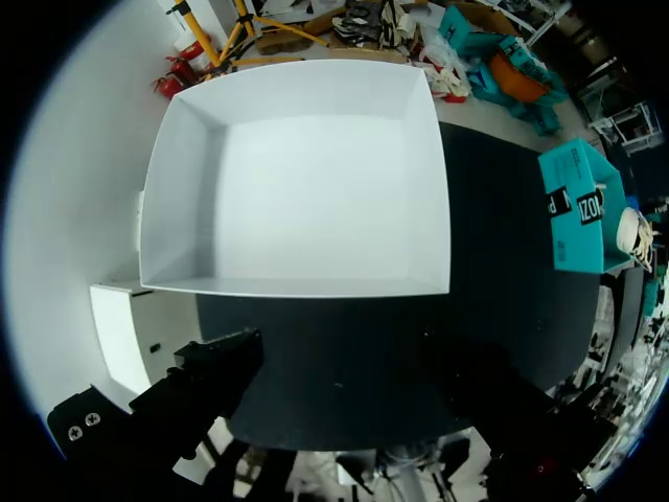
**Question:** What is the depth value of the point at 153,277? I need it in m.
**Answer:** 0.234m.

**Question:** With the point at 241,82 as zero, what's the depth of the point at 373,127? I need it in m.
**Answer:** 0.119m.

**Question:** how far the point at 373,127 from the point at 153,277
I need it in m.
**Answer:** 0.434m.

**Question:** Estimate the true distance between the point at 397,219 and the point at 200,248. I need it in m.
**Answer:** 0.349m.

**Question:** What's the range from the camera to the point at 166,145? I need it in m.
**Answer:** 0.228m.

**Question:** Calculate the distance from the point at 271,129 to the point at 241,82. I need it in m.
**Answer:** 0.120m.

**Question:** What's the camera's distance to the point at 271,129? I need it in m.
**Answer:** 0.338m.

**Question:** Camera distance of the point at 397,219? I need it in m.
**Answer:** 0.345m.

